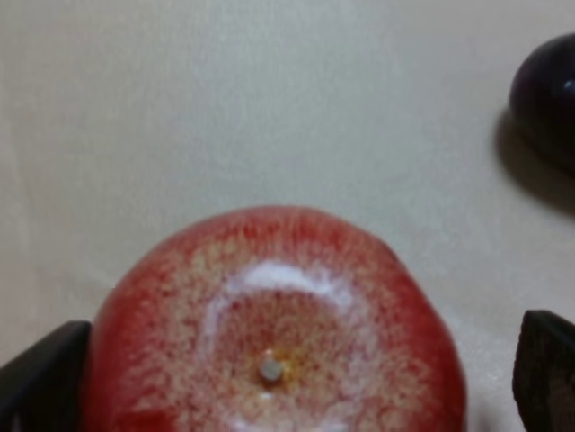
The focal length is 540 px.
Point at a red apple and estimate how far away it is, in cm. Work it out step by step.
Pixel: (270, 319)
Endpoints: (97, 319), (439, 319)
Size in pixels = 439 - 97 = 342 px
Physical size: about 5.9 cm
Depth = focal length * physical size / size in pixels = 540 * 5.9 / 342 = 9.3 cm
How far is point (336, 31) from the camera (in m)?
0.201
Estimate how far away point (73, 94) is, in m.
0.188
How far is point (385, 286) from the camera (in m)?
0.089
